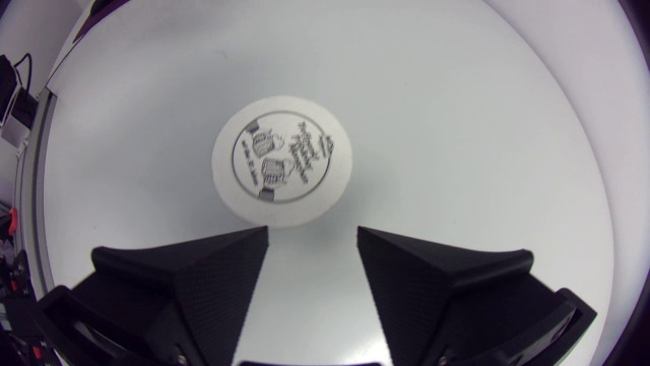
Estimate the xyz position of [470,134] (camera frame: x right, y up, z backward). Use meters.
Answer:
(0.141, 0.033, -0.176)

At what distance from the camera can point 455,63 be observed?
0.677 feet

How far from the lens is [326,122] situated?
171mm

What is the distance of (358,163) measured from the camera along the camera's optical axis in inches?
6.34

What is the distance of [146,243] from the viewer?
0.134 meters

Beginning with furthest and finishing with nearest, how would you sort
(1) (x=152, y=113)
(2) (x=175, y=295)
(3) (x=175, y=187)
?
(1) (x=152, y=113) → (3) (x=175, y=187) → (2) (x=175, y=295)

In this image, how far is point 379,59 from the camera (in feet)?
0.645

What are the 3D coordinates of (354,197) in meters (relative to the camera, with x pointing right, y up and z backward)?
(0.026, -0.018, -0.153)

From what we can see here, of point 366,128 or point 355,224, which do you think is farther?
point 366,128

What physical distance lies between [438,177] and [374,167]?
0.053m

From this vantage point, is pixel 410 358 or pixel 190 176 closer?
pixel 410 358

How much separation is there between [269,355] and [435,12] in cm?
42.5

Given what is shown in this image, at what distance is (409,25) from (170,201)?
306 mm

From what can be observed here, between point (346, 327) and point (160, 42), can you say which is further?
point (160, 42)

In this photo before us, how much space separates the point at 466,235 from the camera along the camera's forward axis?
146mm

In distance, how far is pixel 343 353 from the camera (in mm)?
118

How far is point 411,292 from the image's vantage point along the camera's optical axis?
0.067 metres

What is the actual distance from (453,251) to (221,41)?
25.7 cm

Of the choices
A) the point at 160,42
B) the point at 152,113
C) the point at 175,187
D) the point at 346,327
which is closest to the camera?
the point at 346,327

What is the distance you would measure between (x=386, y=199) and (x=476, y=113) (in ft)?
0.455

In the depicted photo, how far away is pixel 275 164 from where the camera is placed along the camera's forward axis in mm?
158

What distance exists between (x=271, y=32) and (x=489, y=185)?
0.835 ft

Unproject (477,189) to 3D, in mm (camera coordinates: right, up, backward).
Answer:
(135, -15, -159)
